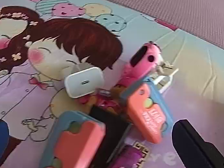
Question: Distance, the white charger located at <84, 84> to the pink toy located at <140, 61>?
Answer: ~3 inches.

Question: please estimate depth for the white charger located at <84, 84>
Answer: ~9 inches.

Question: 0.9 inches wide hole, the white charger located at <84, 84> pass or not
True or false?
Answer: False.

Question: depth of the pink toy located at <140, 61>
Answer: ~9 inches.

